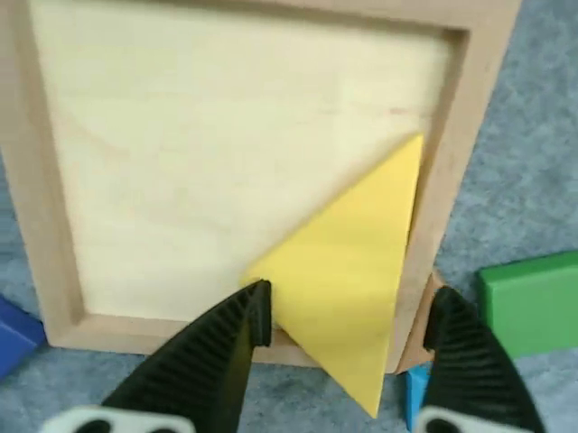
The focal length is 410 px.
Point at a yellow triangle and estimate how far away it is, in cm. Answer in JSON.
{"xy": [352, 289], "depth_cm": 12.6}
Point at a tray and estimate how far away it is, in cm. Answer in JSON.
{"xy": [471, 126], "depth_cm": 10.3}
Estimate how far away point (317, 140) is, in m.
0.112
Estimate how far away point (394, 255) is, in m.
0.120
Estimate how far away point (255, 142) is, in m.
0.112
